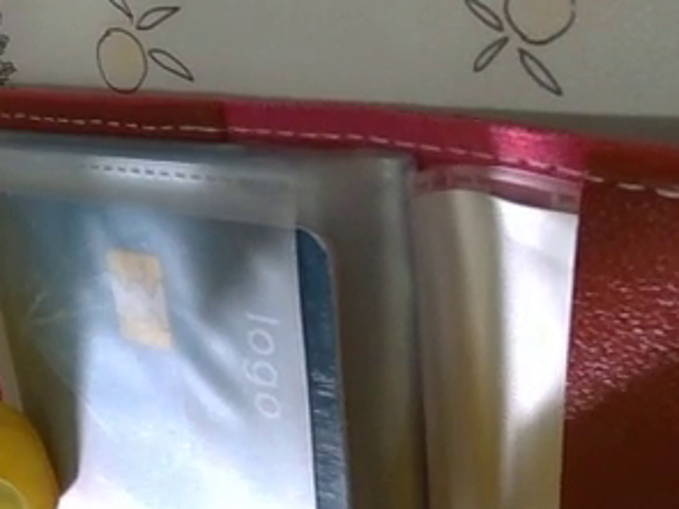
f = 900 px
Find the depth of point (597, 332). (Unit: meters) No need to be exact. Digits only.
0.07

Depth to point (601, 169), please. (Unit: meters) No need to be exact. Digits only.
0.07

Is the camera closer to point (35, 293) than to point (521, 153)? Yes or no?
no

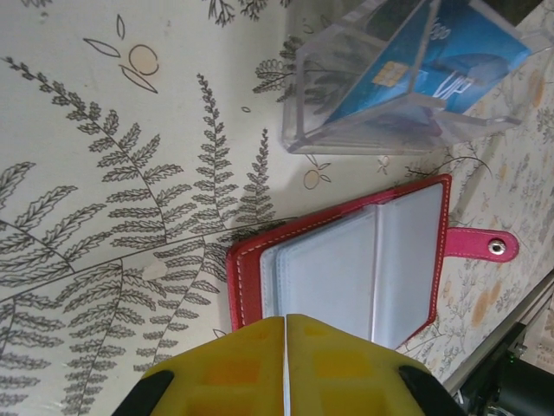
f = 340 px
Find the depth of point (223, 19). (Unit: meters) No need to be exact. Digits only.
0.10

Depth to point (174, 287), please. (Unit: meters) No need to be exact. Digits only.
0.11

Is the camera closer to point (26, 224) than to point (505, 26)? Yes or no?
yes

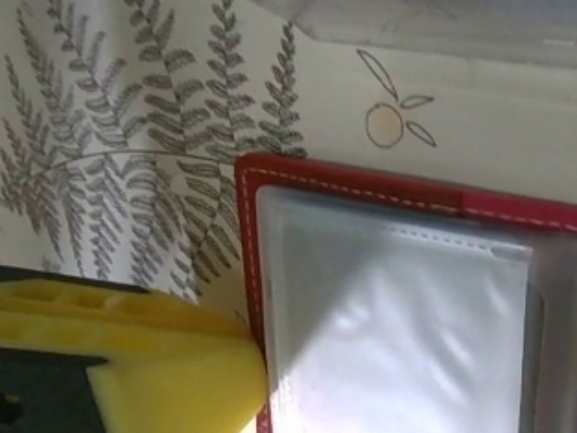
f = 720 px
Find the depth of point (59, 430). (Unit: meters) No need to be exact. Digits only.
0.14

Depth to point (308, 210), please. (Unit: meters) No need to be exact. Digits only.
0.13

